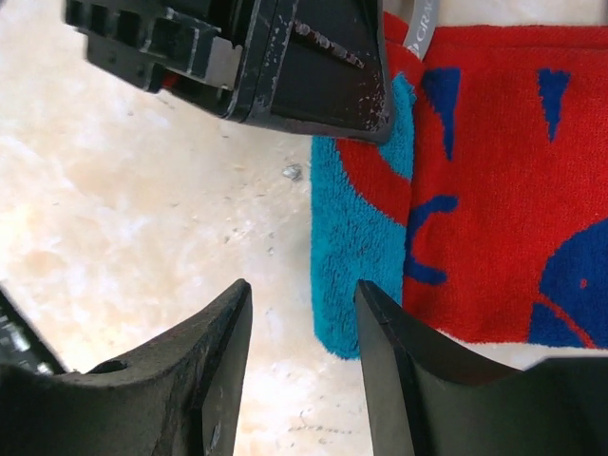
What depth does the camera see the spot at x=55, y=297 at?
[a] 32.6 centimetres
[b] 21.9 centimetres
[b]

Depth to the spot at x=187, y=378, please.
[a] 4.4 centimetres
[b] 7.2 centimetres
[b]

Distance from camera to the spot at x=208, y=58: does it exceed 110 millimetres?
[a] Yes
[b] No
[b]

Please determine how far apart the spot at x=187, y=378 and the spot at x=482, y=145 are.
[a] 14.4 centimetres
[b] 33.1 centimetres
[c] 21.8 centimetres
[a]

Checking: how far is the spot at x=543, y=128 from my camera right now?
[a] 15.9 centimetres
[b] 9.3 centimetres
[a]

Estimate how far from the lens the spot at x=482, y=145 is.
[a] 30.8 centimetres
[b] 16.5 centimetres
[b]

